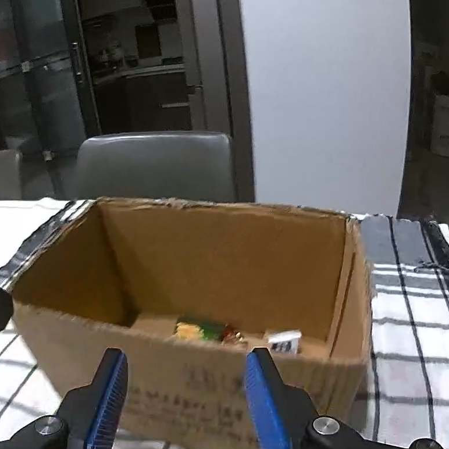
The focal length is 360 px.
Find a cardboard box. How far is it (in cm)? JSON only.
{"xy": [134, 266], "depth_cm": 36.5}
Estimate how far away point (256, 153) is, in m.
1.337
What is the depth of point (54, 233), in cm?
63.6
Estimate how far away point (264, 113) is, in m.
1.228
